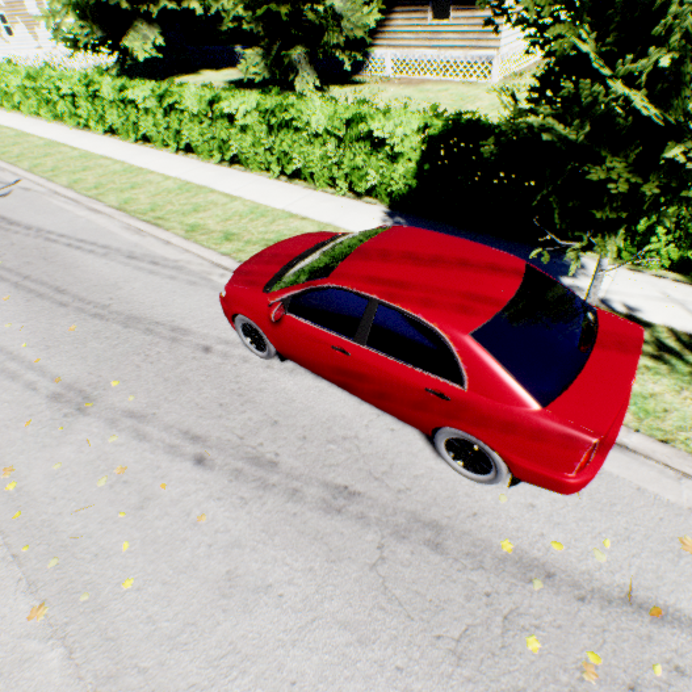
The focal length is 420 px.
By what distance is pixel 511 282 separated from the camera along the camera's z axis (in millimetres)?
3903

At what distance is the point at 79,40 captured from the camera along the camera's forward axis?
21.7 metres

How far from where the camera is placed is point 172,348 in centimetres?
599

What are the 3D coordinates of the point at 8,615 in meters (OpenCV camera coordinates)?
(-2.84, 2.25, 3.66)

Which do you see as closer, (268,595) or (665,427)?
(268,595)

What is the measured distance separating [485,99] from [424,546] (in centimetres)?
1564

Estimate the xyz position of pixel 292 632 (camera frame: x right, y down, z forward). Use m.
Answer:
(-0.42, 2.23, 3.43)

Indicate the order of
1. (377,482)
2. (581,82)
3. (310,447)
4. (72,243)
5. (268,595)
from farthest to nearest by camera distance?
(72,243) > (310,447) > (377,482) > (268,595) > (581,82)

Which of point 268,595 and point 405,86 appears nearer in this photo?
point 268,595

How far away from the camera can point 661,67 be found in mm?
2870

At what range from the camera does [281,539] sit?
3.95 m

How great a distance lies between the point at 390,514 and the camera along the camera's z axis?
405cm

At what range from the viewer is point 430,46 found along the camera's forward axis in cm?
1671

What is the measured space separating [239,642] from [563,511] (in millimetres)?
2980

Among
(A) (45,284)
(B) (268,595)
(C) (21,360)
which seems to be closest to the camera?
(B) (268,595)

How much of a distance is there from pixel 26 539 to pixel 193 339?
2902 millimetres

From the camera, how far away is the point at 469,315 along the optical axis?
11.9ft

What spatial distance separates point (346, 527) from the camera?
13.1 ft

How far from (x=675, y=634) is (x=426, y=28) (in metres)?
20.0

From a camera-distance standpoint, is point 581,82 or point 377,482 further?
point 377,482

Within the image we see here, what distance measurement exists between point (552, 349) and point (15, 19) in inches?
1758

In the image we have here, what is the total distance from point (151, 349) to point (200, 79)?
2206 centimetres

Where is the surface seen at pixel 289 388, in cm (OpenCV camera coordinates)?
(-71, 51, 529)
